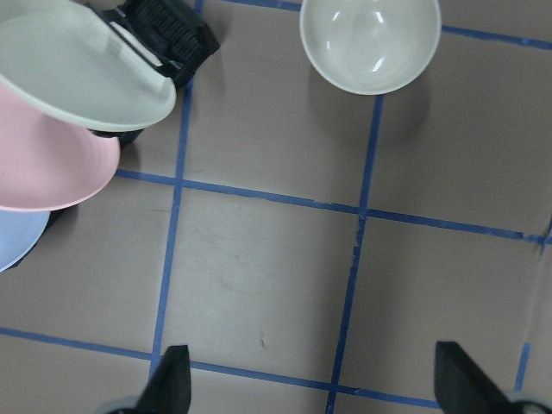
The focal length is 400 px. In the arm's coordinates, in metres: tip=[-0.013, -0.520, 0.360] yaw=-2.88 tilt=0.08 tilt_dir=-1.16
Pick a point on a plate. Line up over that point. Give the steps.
Plate: at (56, 164)
Where the gripper would land: (293, 242)
Error right in the picture ~ -0.271 m
Error up in the picture ~ 0.102 m
Picture right, in the arm's axes = (cos(yaw), sin(yaw)) = (cos(-2.88), sin(-2.88)) = (-0.966, -0.259)
Picture up, in the arm's axes = (-sin(yaw), cos(yaw)) = (0.259, -0.966)
Move = error right * picture right + error up * picture up = -0.271 * (-0.966, -0.259) + 0.102 * (0.259, -0.966) = (0.288, -0.028) m
Goal = tip + move = (-0.013, -0.520) + (0.288, -0.028) = (0.275, -0.548) m
Length of the move = sqrt(0.288**2 + (-0.028)**2) = 0.289 m
Lined up before moving (within 0.02 m)? 0.289 >= 0.02, so no
